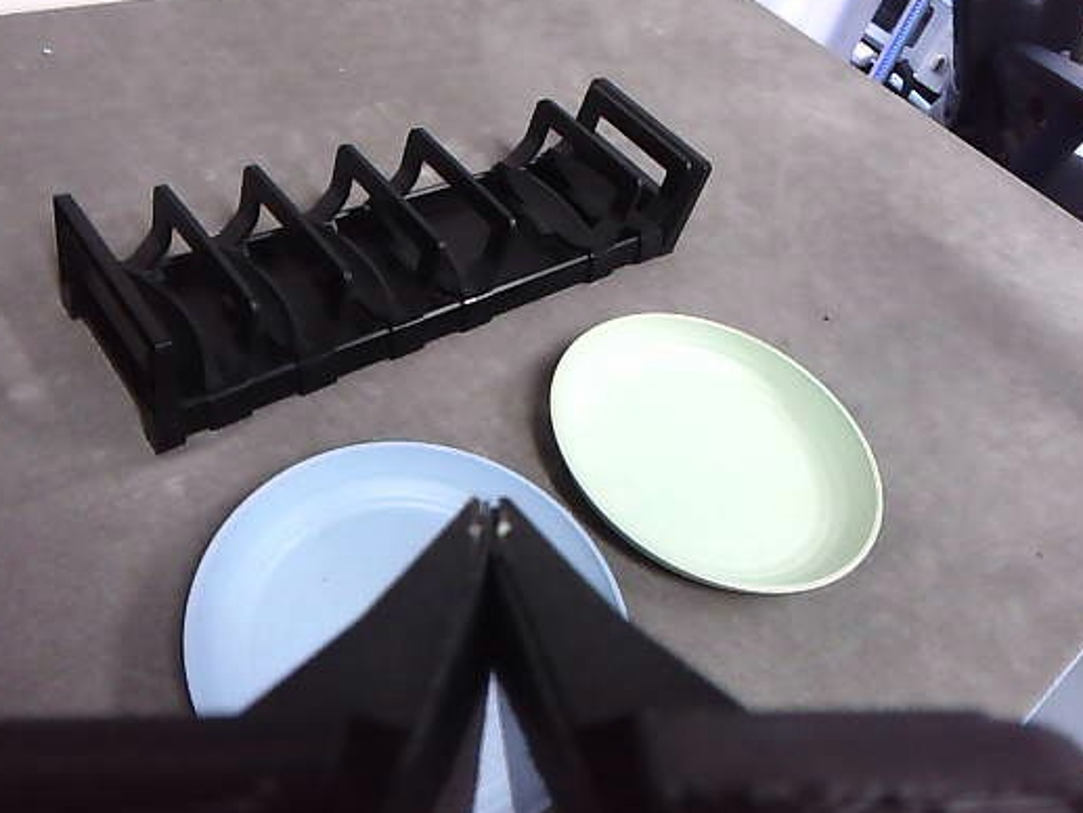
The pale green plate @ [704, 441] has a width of 20.0 centimetres.
